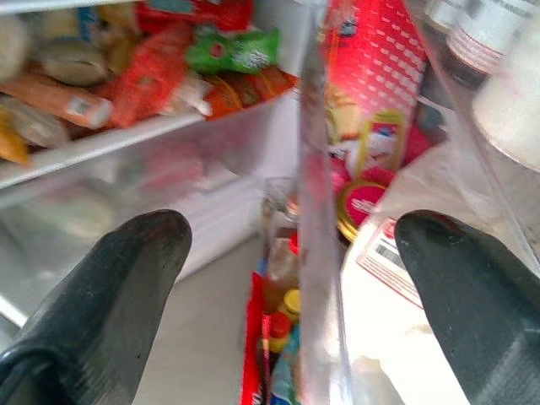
Who's closer to the camera, the point at (255, 82) or the point at (486, 259)?
Closer: the point at (486, 259)
From the camera, how far is the point at (456, 256)?
That's 74 millimeters.
depth of the point at (116, 252)
It's about 67 millimeters away.
the depth at the point at (469, 386)?
Roughly 71 millimeters.
How far off is the point at (445, 256) from whoever took this picture?
Looks like 78 millimeters.
